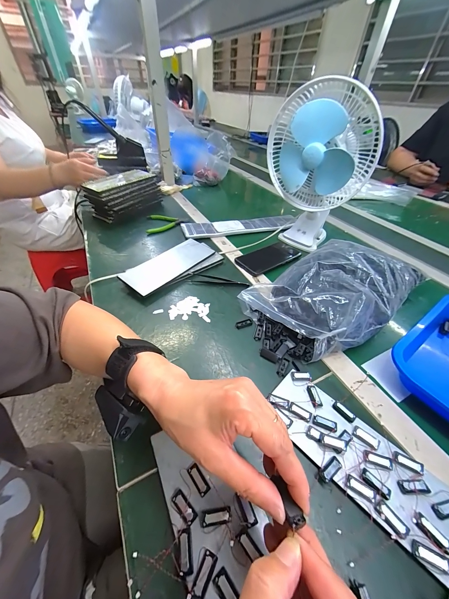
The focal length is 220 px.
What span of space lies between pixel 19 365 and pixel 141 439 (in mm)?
155

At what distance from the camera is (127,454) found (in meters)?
0.249

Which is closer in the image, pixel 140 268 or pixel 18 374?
pixel 18 374

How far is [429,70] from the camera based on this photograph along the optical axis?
159.3cm

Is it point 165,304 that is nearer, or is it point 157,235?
point 165,304

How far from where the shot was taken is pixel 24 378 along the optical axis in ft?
0.823

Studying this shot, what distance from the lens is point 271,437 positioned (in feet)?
0.523

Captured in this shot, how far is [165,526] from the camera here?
0.206 metres

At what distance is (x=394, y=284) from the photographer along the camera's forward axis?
39.8 cm

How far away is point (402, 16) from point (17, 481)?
113.09 inches

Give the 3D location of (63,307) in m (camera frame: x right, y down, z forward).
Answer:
(-0.211, 0.011, 0.295)

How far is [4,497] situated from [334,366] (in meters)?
0.399

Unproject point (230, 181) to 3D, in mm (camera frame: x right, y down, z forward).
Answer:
(29, -525, 1002)

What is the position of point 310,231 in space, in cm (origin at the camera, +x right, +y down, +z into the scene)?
(22.4, -17.7, 58.3)

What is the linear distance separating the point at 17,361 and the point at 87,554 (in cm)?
29.4

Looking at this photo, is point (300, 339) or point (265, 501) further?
point (300, 339)

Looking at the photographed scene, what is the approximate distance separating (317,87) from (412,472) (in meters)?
0.592

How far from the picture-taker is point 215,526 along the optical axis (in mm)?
207

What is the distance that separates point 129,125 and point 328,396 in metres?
1.566

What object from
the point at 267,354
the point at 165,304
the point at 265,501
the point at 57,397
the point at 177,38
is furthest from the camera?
the point at 177,38

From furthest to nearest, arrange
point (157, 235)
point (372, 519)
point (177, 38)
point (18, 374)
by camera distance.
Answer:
point (177, 38) → point (157, 235) → point (18, 374) → point (372, 519)

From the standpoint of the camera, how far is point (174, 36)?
1896mm

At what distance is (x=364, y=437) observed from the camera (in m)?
0.261
